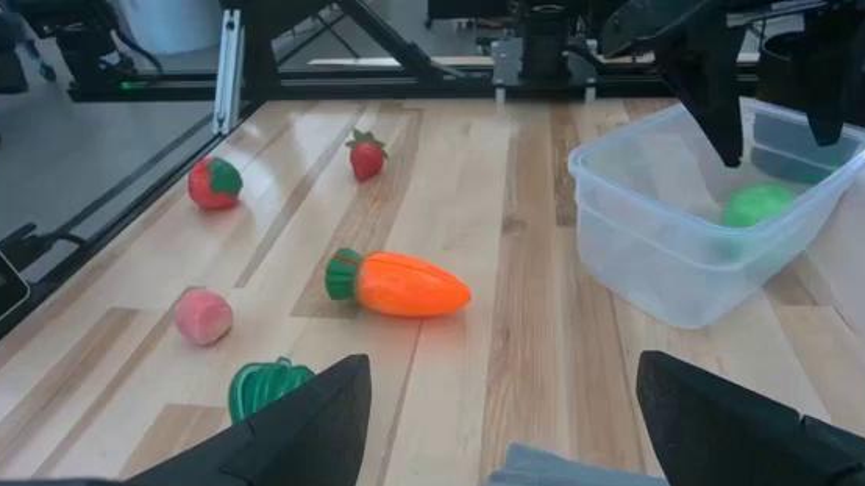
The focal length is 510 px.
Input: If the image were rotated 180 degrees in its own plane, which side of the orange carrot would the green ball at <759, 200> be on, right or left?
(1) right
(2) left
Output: 2
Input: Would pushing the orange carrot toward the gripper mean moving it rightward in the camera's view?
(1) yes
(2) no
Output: 1
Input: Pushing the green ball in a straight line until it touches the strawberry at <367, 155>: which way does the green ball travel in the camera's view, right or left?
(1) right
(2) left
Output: 2
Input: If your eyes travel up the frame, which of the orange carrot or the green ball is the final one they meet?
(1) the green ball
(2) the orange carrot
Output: 1
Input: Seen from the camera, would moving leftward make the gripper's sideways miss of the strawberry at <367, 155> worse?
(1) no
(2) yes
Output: 1
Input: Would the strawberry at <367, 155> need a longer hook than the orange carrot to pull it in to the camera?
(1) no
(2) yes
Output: 2
